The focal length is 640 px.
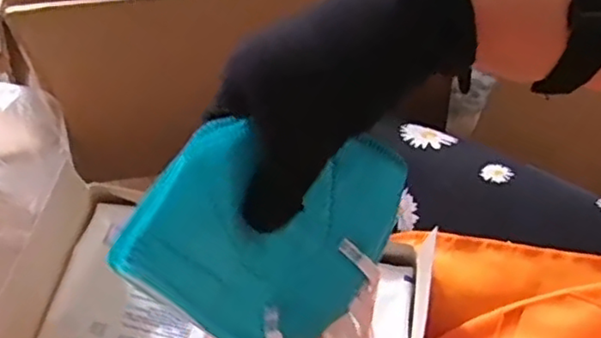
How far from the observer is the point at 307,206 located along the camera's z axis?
0.966 feet

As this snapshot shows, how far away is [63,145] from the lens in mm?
582

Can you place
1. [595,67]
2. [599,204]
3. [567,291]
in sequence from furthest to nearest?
1. [599,204]
2. [567,291]
3. [595,67]

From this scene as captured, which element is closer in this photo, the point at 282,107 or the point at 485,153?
the point at 282,107

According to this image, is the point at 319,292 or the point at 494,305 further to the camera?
the point at 494,305

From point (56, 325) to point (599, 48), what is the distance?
1.290 feet

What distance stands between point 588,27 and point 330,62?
12.3 cm

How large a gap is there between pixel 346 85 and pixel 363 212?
2.83 inches

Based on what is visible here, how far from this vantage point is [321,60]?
0.899 ft

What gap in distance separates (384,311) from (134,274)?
24.6 centimetres

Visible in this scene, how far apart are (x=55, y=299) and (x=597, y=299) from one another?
0.376m

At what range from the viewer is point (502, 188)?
1.566ft

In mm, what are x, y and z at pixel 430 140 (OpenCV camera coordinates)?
(107, -24, 523)

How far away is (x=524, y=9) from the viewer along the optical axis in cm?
29.1

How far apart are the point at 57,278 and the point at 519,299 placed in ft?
1.082

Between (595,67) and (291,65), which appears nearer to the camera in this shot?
(291,65)

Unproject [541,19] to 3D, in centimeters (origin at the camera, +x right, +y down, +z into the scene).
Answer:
(11.1, -6.9, 29.3)

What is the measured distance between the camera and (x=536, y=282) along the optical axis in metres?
0.433

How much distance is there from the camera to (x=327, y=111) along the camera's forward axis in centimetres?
28.2

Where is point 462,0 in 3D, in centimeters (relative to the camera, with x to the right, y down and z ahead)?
(6.9, -7.2, 27.2)

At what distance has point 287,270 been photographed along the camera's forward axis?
300 millimetres

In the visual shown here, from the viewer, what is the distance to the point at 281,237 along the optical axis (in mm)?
294

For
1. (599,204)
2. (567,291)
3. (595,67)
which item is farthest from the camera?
(599,204)
